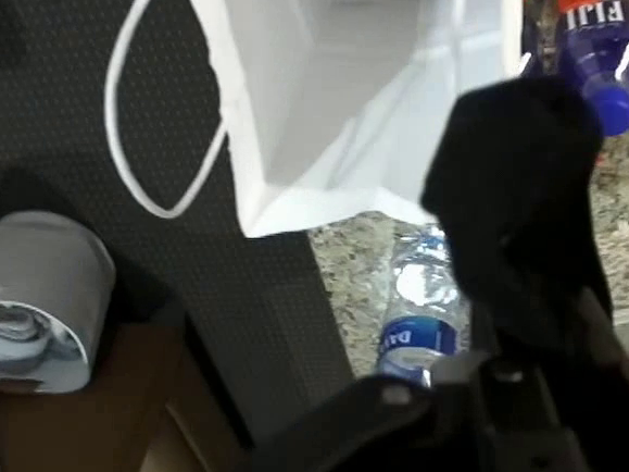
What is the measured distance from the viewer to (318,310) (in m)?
2.095

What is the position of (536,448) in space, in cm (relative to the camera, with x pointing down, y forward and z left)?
(2.7, 9.7, -2.8)

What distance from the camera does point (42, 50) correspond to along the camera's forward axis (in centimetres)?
174.5

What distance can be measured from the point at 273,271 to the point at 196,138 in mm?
408

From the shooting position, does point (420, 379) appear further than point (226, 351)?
No

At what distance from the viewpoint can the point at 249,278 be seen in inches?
81.27

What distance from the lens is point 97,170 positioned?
192.7 centimetres

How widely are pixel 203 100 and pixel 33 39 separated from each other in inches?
14.23

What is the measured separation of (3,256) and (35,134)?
0.957 ft

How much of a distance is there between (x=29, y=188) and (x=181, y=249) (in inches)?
15.01

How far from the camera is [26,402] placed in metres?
2.042

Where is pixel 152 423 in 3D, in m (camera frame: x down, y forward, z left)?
(0.444, 1.916, 0.378)

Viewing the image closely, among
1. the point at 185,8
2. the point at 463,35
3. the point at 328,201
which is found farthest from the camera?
the point at 185,8

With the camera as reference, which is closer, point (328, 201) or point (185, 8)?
point (328, 201)

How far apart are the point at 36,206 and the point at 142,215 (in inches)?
10.50

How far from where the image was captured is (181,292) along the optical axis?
214.7cm

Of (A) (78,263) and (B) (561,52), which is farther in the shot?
(A) (78,263)

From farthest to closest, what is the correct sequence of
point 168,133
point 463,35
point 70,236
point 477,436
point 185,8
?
point 70,236
point 168,133
point 185,8
point 463,35
point 477,436

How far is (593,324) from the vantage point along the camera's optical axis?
13.5 centimetres

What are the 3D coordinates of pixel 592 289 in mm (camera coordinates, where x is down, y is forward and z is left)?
(10, 143, -51)

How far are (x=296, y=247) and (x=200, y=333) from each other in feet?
1.482

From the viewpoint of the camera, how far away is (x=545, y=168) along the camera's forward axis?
126 millimetres

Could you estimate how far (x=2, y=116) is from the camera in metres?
1.875
